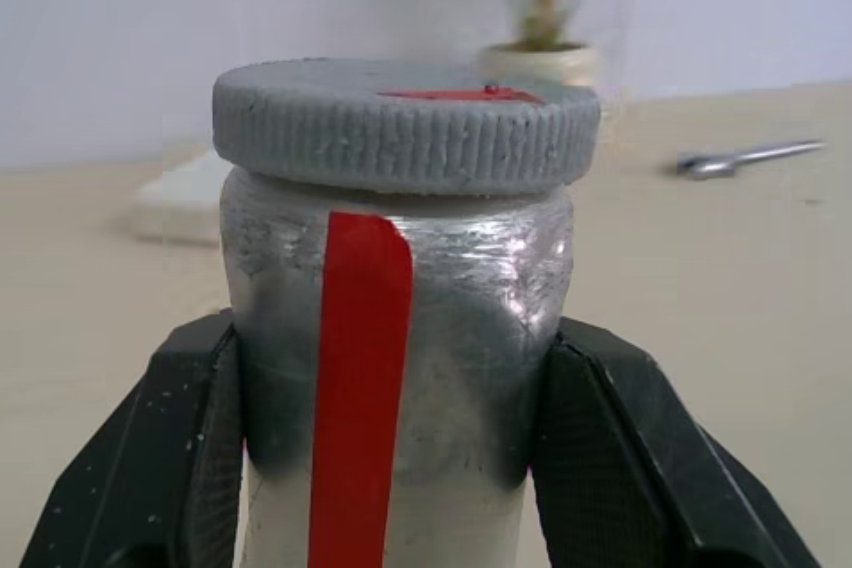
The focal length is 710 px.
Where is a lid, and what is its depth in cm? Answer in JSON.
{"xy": [406, 124], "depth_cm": 6.6}
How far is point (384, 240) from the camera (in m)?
0.070
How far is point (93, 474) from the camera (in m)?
0.065
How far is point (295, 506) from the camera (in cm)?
8.3
